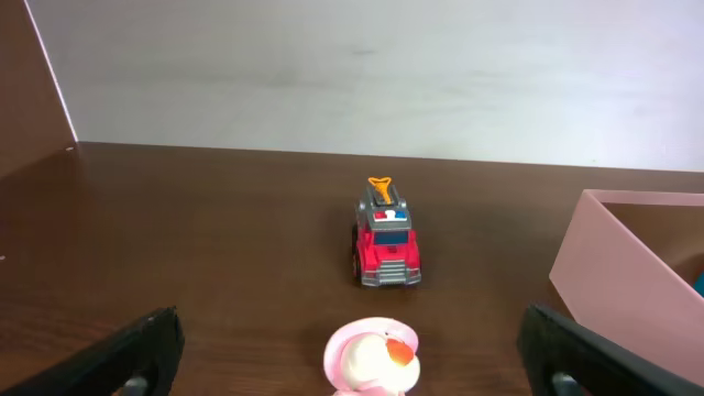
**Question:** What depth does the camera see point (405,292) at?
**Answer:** 34.1 cm

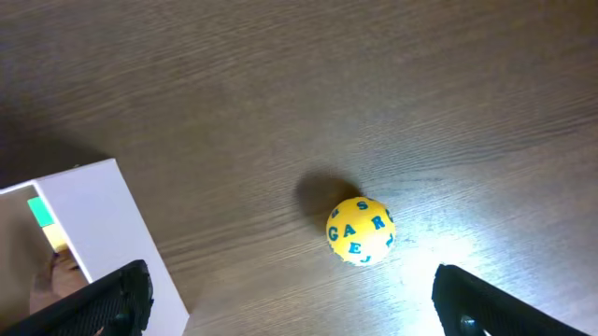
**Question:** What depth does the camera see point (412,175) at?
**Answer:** 32.7 cm

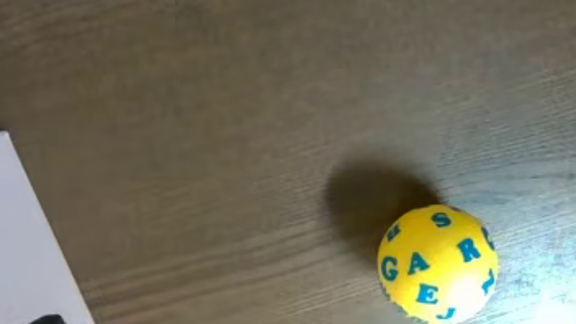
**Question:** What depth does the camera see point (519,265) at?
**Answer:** 32.9 cm

